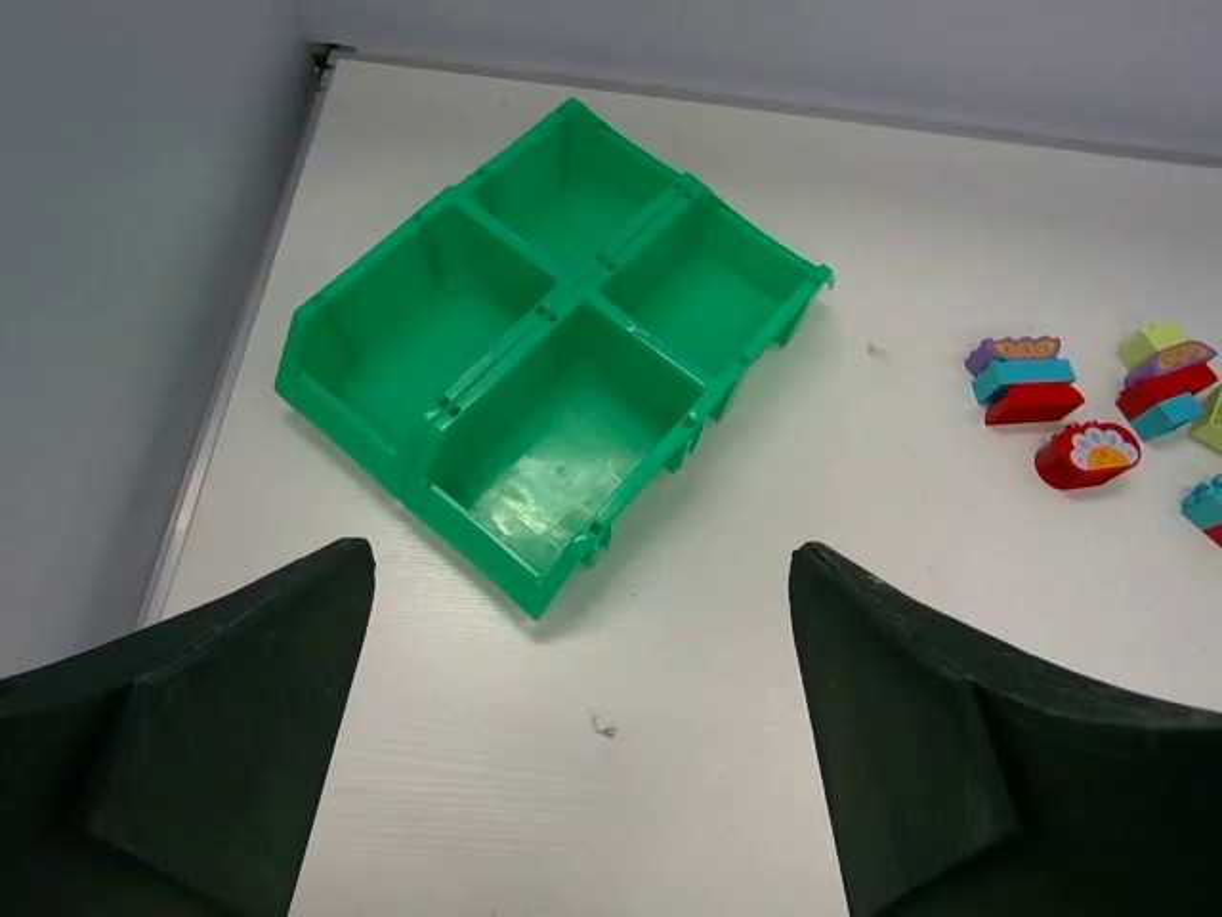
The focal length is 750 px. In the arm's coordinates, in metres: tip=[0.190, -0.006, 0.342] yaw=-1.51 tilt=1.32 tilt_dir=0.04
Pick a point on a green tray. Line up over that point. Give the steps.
Green tray: pixel (531, 352)
Spot straight below the gripper: (549, 733)
Offset right in the image ≈ -0.019 m
Offset up in the image ≈ 0.220 m
Image right, in the arm's axes = (cos(yaw), sin(yaw)) = (cos(-1.51), sin(-1.51)) = (0.061, -0.998)
Image up, in the arm's axes = (-sin(yaw), cos(yaw)) = (0.998, 0.061)
Move = offset right · image right + offset up · image up = -0.019 · (0.061, -0.998) + 0.220 · (0.998, 0.061) = (0.218, 0.032) m
New position = tip + move = (0.190, -0.006) + (0.218, 0.032) = (0.408, 0.026) m
Distance to move = √(0.218² + 0.032²) = 0.220 m
Lined up before moving (within 0.02 m)? 0.220 ≥ 0.02, so no
